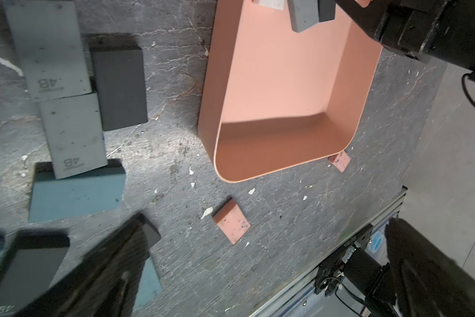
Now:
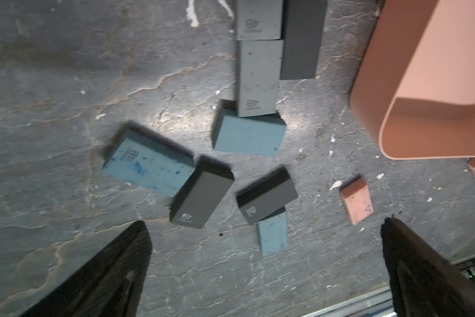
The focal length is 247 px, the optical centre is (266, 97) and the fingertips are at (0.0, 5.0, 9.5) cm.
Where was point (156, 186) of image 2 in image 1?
out of view
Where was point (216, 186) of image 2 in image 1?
[43, 260]
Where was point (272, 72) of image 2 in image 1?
[90, 125]
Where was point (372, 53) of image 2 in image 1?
[207, 89]
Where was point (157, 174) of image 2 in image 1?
out of view
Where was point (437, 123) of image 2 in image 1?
[288, 134]
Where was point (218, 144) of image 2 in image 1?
[33, 215]
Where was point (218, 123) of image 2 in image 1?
[31, 190]
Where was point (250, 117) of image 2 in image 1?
[73, 177]
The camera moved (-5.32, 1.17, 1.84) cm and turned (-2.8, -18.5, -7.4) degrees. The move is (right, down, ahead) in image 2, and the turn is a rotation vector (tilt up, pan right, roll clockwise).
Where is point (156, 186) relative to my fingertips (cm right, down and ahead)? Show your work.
In image 1: out of view, so can't triangulate
Estimated depth ≈ 14.9 cm
Right of the camera ≈ -6.7 cm
Down from the camera ≈ 5.0 cm
From the fingertips = (right, down, depth) - fingertips = (-6.7, 5.0, 14.9) - (0.0, 5.0, 9.5) = (-6.7, 0.0, 5.4) cm
Is that point where the fingertips would close? no
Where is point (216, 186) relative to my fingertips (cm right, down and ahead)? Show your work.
In image 1: (43, 260)
Lens distortion: small
With the camera's turn undone = (43, 260) rotated by (2.8, 18.5, 7.4) degrees = (148, 195)
Shift in x = 148 - 216 = -68 px
Pixels from centre = 148 - 266 = -118 px
Depth = (focal length × move right - pixels from centre × move ahead) / shift = (247 × (-5.32) - (-118) × 1.84) / (-68) = (-1314.04 - (-217.12)) / (-68) = -1096.92 / (-68) = 16.1 cm
Right of the camera ≈ -3.3 cm
Down from the camera ≈ 5.4 cm
From the fingertips = (right, down, depth) - fingertips = (-3.3, 5.4, 16.1) - (0.0, 5.0, 9.5) = (-3.3, 0.4, 6.6) cm
Is that point where the fingertips would close? no
